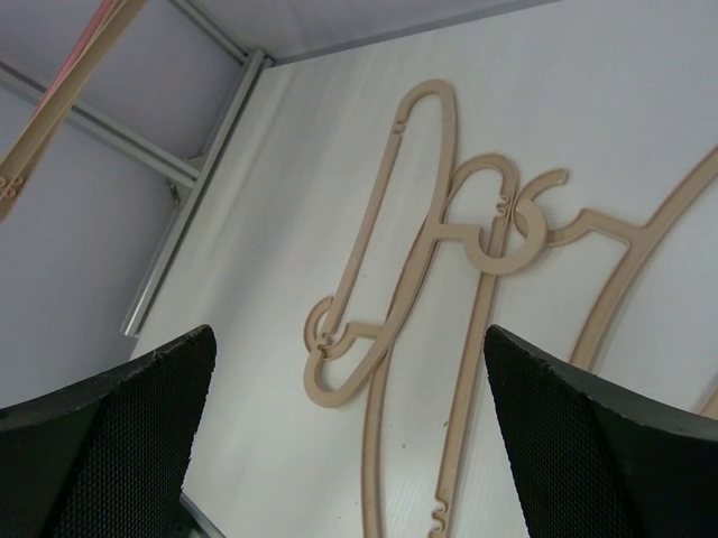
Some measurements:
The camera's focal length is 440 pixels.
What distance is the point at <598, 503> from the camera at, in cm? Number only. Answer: 7.9
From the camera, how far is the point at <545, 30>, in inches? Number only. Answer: 19.5
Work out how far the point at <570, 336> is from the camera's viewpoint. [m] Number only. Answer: 0.360
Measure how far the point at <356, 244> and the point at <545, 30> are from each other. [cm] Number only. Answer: 32.7
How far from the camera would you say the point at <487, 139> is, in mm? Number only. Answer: 485
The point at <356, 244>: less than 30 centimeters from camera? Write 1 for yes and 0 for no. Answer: 0
